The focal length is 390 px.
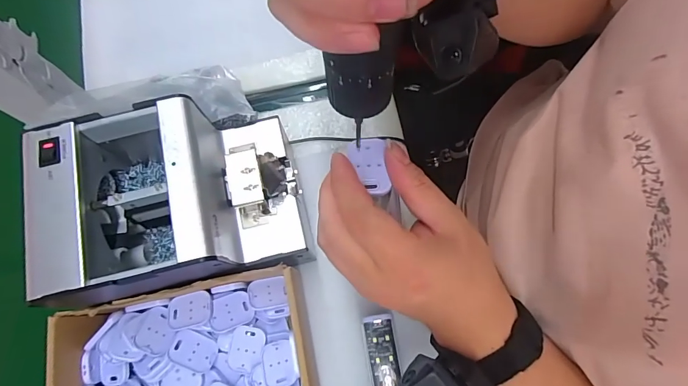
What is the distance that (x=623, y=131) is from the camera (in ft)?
0.763

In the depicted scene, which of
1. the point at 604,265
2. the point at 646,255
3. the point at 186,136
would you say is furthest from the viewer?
the point at 186,136

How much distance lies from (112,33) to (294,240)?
380 mm

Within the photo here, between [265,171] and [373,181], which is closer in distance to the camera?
[373,181]

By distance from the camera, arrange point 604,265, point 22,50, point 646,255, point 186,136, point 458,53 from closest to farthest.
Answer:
point 458,53
point 646,255
point 604,265
point 186,136
point 22,50

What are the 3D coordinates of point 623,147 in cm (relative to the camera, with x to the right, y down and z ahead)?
(16.6, -2.7, 23.4)

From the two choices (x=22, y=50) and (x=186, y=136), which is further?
(x=22, y=50)

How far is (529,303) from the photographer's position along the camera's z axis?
0.294 m

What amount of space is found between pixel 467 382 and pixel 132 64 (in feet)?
1.649

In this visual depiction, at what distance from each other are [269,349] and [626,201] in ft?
0.946

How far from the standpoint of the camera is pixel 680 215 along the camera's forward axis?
206mm

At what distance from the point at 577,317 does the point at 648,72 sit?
15.1 cm

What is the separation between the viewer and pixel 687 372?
0.184 metres

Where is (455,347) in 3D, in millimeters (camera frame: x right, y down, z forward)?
(75, 104, 265)

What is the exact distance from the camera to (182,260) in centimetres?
25.4

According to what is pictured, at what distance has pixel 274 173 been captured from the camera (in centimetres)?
34.3

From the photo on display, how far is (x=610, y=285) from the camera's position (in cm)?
23.6

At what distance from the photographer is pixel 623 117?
23.2cm

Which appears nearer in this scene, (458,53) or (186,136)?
(458,53)

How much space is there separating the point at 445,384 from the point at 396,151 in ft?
0.483

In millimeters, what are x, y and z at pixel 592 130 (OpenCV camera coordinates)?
(161, -40, 255)

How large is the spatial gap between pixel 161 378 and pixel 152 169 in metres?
0.181

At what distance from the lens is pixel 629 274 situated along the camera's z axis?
0.742ft
